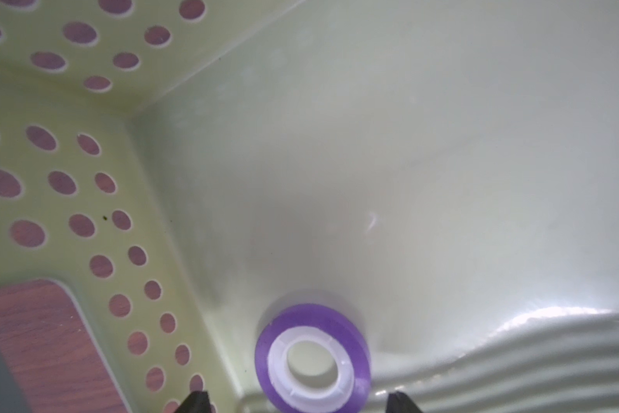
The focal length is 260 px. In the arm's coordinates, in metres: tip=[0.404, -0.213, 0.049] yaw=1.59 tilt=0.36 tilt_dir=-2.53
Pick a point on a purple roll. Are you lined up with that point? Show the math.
Purple roll: pixel (313, 363)
Spot straight below the gripper: (311, 352)
Error right in the image: about 0.001 m
Error up in the image: about -0.006 m
Image right, in the arm's axes = (cos(yaw), sin(yaw)) = (cos(1.59), sin(1.59)) = (-0.019, 1.000)
Image up, in the arm's axes = (-sin(yaw), cos(yaw)) = (-1.000, -0.019)
Move = error right * image right + error up * image up = 0.001 * (-0.019, 1.000) + (-0.006) * (-1.000, -0.019) = (0.006, 0.001) m
Goal = tip + move = (0.404, -0.213) + (0.006, 0.001) = (0.410, -0.212) m
Distance to move = sqrt(0.006^2 + 0.001^2) = 0.006 m
Lined up (within 0.02 m)? 0.006 < 0.02, so yes
